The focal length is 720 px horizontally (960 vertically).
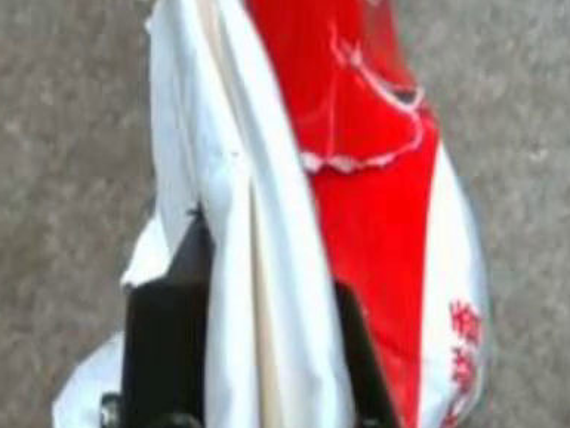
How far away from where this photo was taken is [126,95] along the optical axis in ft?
0.545

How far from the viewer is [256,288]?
110 mm

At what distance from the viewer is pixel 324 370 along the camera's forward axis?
101 mm

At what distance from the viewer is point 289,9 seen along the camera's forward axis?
0.152m

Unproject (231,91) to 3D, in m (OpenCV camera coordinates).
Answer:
(-0.009, -0.016, 0.125)

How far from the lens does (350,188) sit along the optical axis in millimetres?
155

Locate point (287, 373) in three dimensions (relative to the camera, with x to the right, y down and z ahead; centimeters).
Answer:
(0.0, 1.7, 10.2)

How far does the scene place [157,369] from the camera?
10.4 cm

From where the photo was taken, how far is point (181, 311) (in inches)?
4.38

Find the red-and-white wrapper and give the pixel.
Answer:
[351, 46]

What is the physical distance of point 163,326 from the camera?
0.109 meters
